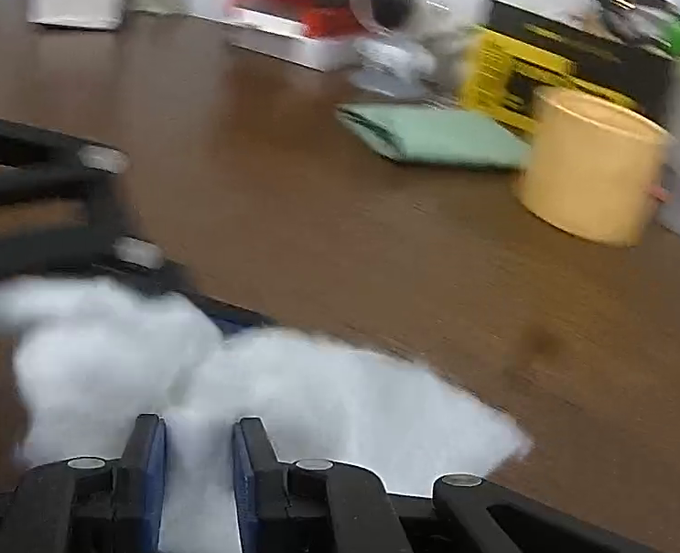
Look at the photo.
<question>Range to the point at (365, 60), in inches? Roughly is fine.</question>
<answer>30 inches</answer>
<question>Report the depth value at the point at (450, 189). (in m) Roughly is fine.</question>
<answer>0.48 metres</answer>
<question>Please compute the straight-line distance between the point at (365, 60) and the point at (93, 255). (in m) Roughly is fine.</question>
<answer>0.63 metres</answer>
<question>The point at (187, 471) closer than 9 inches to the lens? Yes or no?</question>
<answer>yes</answer>
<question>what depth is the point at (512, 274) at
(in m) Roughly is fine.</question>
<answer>0.39 metres</answer>
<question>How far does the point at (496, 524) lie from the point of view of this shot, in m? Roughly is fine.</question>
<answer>0.08 metres</answer>
